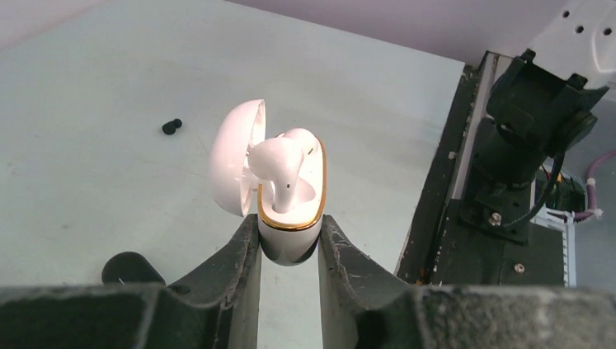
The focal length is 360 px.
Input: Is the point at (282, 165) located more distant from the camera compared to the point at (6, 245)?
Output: No
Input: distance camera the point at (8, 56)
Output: 561 millimeters
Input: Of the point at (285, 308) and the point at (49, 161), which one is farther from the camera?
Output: The point at (49, 161)
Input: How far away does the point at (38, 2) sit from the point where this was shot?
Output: 605 millimeters
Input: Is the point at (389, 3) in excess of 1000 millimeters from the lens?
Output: No
